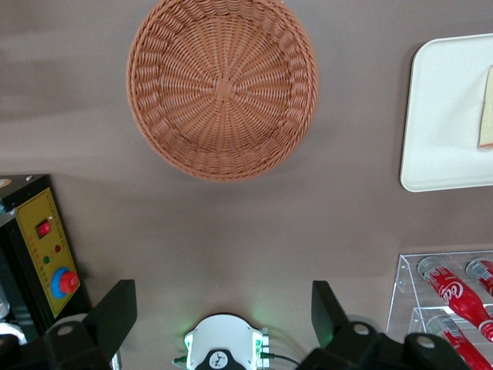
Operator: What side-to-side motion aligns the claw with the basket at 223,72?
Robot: left 0.026 meters
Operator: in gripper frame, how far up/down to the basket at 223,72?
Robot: up 0.185 meters
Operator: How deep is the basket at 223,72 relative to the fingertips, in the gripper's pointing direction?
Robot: around 0.357 meters
